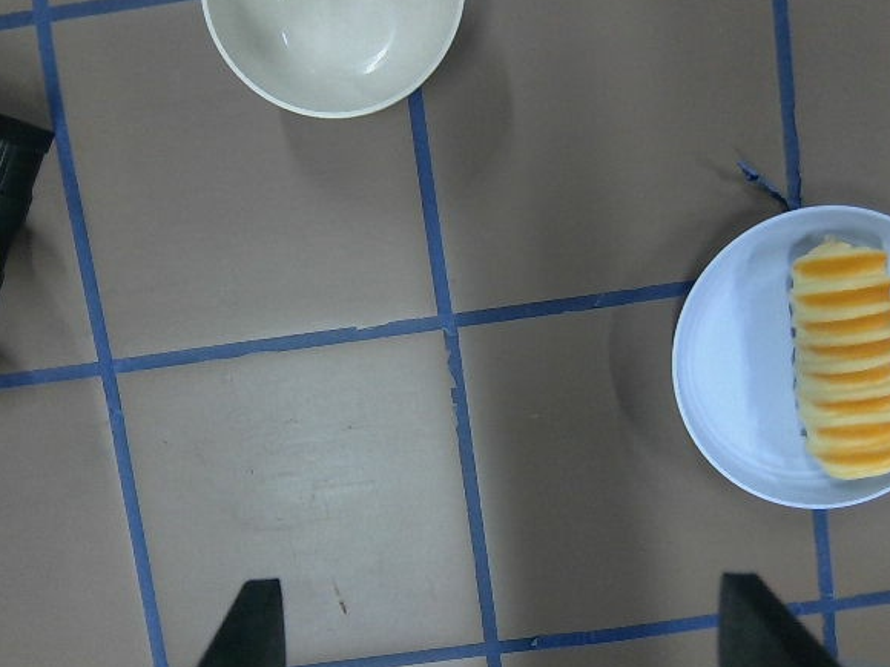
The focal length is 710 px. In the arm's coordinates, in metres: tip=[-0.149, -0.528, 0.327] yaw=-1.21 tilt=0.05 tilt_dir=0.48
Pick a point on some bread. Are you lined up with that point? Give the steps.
Bread: pixel (852, 382)
Going straight down, the gripper lands at: (466, 389)
Offset right in the picture ≈ 0.240 m
Offset up in the picture ≈ 0.005 m
Picture right, in the arm's axes = (cos(yaw), sin(yaw)) = (cos(-1.21), sin(-1.21)) = (0.353, -0.936)
Picture up, in the arm's axes = (-sin(yaw), cos(yaw)) = (0.936, 0.353)
Move = offset right · picture right + offset up · picture up = 0.240 · (0.353, -0.936) + 0.005 · (0.936, 0.353) = (0.089, -0.223) m
Goal = tip + move = (-0.149, -0.528) + (0.089, -0.223) = (-0.060, -0.751) m
Length of the move = √(0.089² + (-0.223)²) = 0.240 m
Lined up (within 0.02 m)? 0.240 ≥ 0.02, so no
